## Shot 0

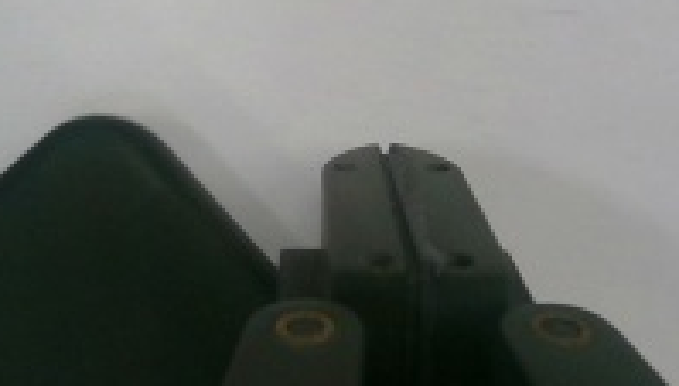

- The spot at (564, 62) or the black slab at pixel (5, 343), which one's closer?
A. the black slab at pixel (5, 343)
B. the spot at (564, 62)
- A
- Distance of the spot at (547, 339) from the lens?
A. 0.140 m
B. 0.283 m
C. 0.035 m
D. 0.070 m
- D
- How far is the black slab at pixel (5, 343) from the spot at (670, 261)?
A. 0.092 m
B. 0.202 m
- A
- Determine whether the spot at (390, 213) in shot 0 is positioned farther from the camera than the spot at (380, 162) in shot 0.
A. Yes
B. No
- B
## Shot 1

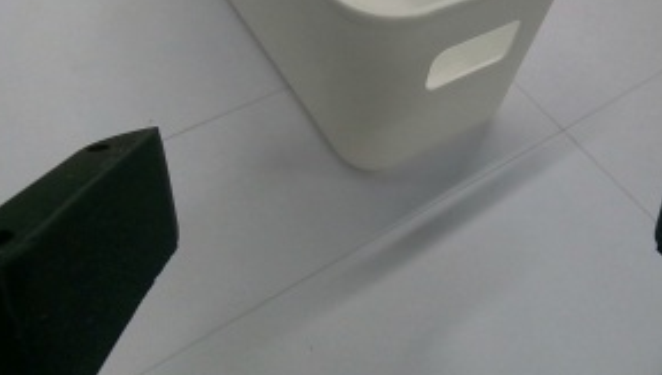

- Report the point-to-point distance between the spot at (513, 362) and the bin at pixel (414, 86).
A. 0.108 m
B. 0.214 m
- A
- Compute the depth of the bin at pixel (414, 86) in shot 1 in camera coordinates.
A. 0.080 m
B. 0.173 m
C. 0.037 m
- B
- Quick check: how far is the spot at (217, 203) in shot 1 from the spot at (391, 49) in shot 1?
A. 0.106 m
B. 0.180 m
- A
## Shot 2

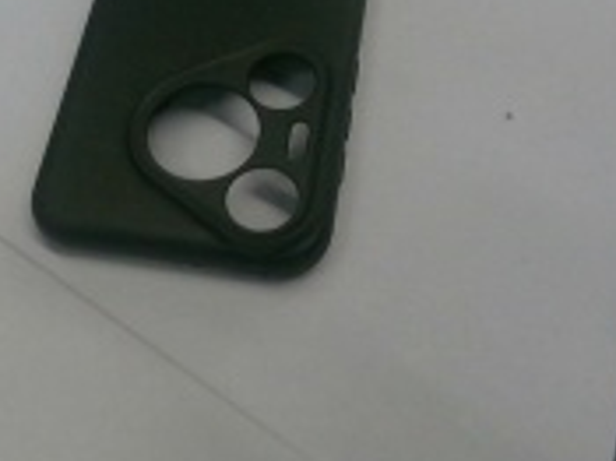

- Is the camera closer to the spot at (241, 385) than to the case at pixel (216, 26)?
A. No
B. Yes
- B
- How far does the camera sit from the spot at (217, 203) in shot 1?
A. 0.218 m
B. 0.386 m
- A
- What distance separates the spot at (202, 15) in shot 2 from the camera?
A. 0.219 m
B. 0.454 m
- A
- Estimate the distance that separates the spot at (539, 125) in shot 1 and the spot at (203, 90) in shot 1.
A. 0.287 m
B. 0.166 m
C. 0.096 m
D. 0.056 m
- B
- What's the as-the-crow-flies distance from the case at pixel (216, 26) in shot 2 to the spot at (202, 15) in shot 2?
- 0.006 m
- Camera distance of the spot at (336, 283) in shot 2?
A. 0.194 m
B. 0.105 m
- A
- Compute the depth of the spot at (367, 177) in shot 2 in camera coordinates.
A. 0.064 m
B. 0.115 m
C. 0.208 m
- C
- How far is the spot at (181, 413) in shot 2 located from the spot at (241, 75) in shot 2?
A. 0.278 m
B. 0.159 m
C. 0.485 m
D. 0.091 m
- D
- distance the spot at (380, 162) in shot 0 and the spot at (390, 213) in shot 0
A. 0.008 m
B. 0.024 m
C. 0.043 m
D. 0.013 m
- B
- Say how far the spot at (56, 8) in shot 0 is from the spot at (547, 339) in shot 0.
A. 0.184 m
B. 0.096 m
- B
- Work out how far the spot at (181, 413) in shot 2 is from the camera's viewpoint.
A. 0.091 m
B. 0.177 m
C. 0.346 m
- B
